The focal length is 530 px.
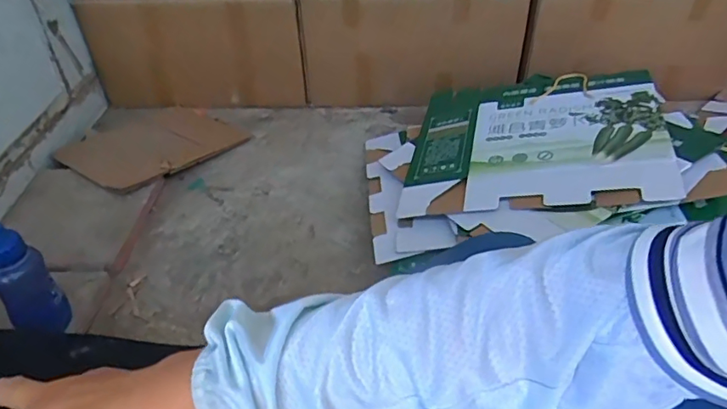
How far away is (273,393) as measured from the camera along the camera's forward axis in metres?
0.284

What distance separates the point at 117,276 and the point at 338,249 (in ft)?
1.426

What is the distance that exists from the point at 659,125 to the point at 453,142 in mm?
379

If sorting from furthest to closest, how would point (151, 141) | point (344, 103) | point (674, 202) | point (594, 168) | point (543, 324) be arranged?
point (344, 103), point (151, 141), point (594, 168), point (674, 202), point (543, 324)

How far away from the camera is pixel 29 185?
1199mm

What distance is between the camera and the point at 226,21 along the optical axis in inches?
52.93

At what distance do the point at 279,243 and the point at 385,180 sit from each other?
10.29 inches

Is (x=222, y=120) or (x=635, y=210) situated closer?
(x=635, y=210)

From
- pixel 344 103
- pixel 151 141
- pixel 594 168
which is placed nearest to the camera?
pixel 594 168

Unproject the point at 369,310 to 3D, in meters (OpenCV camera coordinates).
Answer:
(0.003, 0.056, 0.284)

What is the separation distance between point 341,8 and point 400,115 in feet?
1.064

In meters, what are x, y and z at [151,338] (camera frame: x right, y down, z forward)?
(-0.367, 0.233, 0.925)

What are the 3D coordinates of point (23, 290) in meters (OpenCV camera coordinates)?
(-0.529, 0.134, 0.829)

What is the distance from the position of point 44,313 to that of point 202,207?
41.1 cm

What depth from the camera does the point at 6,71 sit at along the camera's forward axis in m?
1.056

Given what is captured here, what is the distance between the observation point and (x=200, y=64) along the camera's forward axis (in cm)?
145.0

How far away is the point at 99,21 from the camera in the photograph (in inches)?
54.12

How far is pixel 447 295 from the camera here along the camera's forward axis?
270 millimetres

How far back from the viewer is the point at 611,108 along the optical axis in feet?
3.416

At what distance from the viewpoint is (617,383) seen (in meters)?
0.241

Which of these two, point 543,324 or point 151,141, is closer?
point 543,324

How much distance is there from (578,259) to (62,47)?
1.397m
